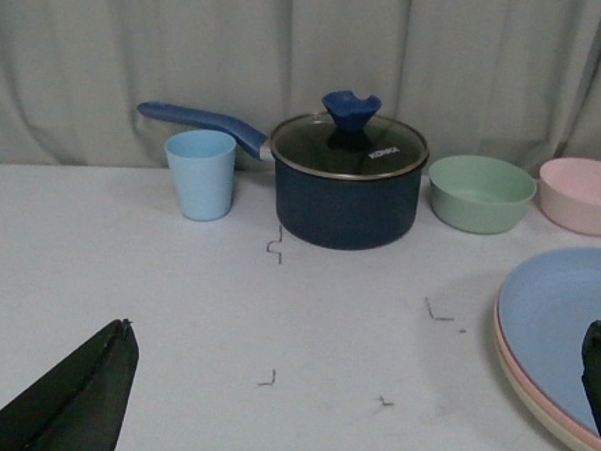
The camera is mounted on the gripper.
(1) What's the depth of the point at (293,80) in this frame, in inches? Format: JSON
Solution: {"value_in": 24.8}
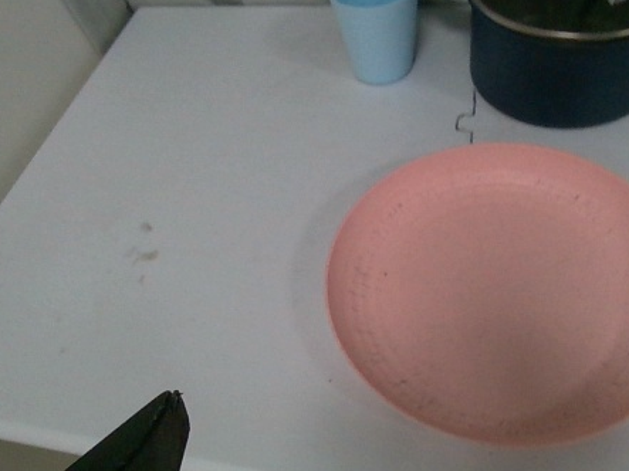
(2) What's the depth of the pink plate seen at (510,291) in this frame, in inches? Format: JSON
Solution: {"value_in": 14.8}
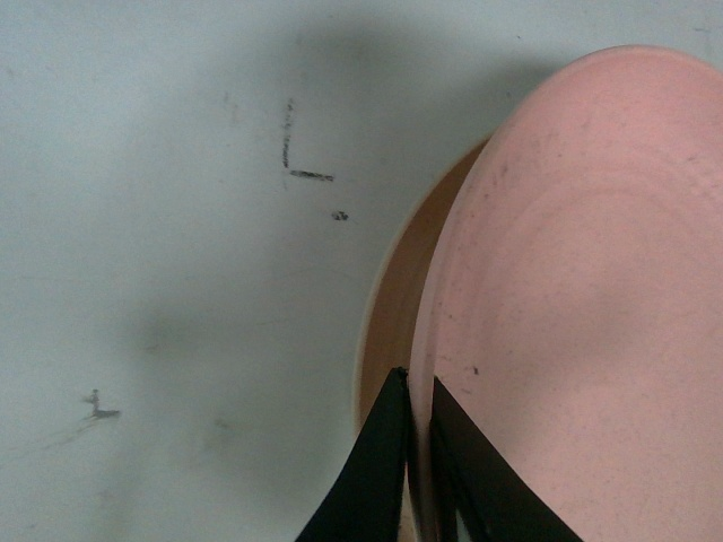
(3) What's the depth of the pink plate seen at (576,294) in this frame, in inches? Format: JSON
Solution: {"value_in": 5.7}
